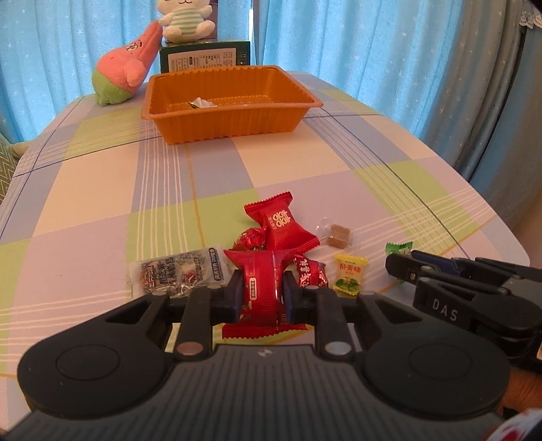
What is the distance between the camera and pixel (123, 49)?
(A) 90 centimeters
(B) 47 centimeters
(B) 47 centimeters
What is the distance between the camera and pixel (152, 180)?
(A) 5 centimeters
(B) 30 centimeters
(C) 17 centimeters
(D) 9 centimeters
(B) 30 centimeters
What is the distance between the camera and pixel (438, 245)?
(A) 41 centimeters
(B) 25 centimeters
(B) 25 centimeters
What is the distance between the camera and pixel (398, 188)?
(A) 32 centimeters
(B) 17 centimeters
(A) 32 centimeters
